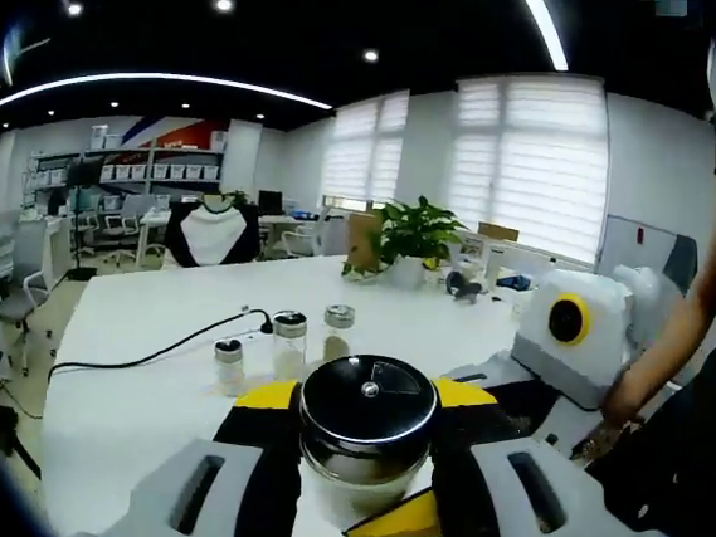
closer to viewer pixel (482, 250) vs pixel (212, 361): pixel (212, 361)
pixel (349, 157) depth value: 3.9 m
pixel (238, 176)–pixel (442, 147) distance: 3.9 m
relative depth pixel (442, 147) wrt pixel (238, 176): -2.0 m
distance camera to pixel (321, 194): 4.4 m
